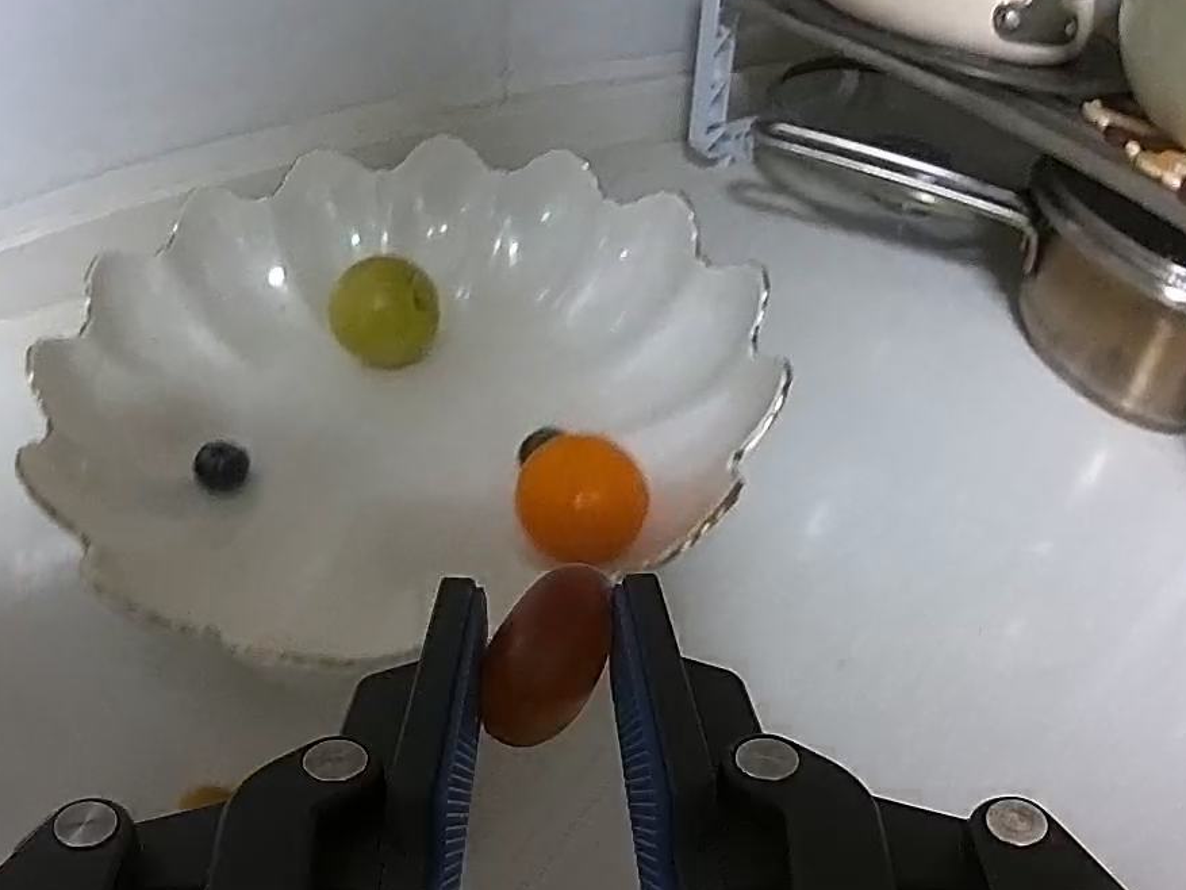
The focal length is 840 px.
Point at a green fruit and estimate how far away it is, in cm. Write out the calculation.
Position in the image: (387, 309)
Edges: (384, 256), (384, 368)
Size in the image = 368 − 256 = 112 px
Actual size ≈ 4.8 cm
Distance = focal length × actual size ÷ size in the image = 840 × 4.8 ÷ 112 = 36.0 cm
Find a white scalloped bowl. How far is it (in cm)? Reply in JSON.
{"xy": [590, 315], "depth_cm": 37.2}
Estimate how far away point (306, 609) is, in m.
0.27
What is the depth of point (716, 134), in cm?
51.2
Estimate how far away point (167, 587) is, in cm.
23.9
